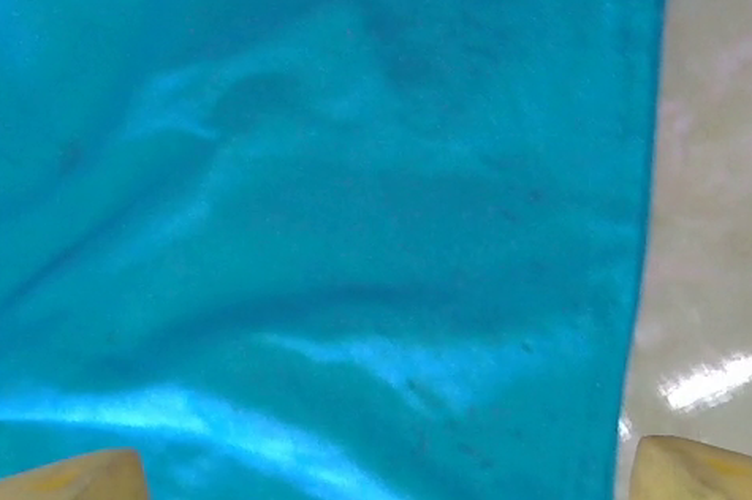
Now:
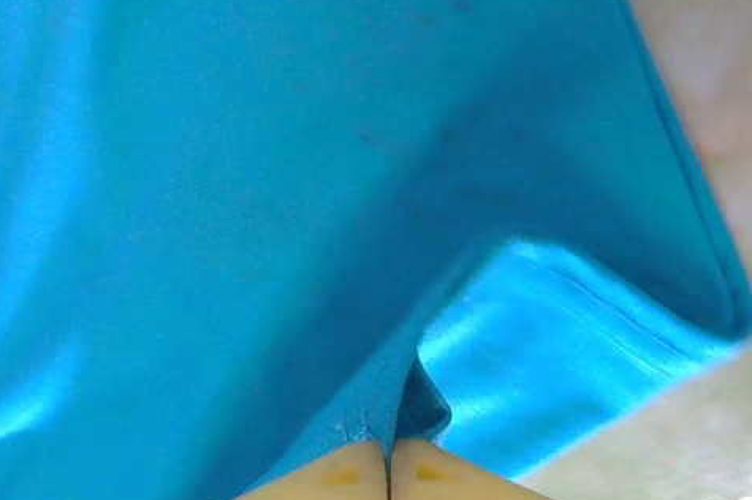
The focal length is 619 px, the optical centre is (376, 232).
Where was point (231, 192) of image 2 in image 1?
[110, 26]
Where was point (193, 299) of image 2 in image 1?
[67, 116]
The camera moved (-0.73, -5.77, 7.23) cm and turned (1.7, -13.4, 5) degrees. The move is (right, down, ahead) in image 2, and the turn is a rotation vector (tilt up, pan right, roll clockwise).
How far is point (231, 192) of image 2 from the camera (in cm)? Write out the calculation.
Same point in image 1: (110, 26)
Lens distortion: small
Corrected for the turn = (110, 26) rotated by (-1.7, 13.4, -5) degrees = (255, 76)
Disparity in y = 76 − 192 = -116 px
Pixels from centre = 76 − 232 = -156 px
Depth = (focal length × move down − pixels from centre × move ahead) ÷ disparity = (619 × (-5.77) − (-156) × 7.23) ÷ (-116) = (-3571.63 − (-1127.88)) ÷ (-116) = -2443.75 ÷ (-116) = 21.1 cm
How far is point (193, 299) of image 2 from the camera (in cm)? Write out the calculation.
Same point in image 1: (67, 116)
Lens distortion: small
Corrected for the turn = (67, 116) rotated by (-1.7, 13.4, -5) degrees = (225, 163)
Disparity in y = 163 − 299 = -136 px
Pixels from centre = 163 − 232 = -69 px
Depth = (focal length × move down − pixels from centre × move ahead) ÷ disparity = (619 × (-5.77) − (-69) × 7.23) ÷ (-136) = (-3571.63 − (-498.87)) ÷ (-136) = -3072.76 ÷ (-136) = 22.6 cm
